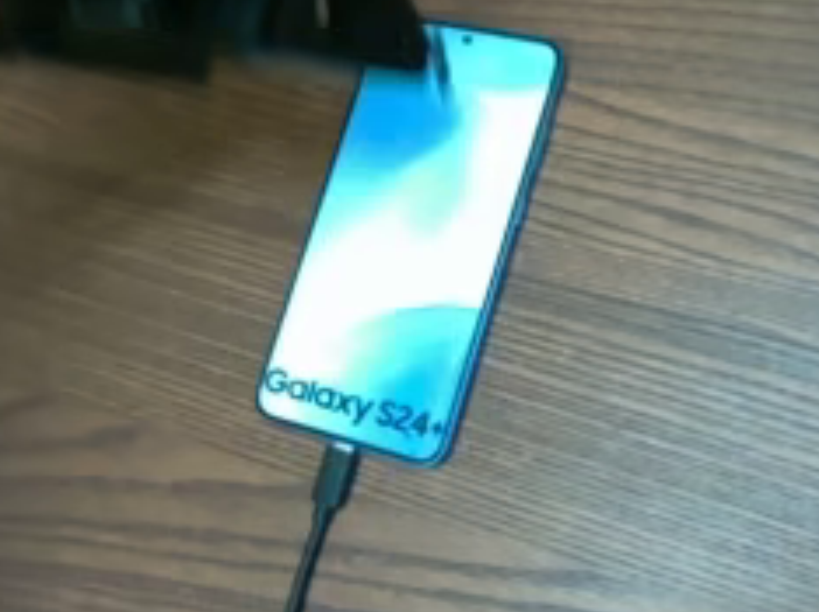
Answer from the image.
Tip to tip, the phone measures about 158mm.
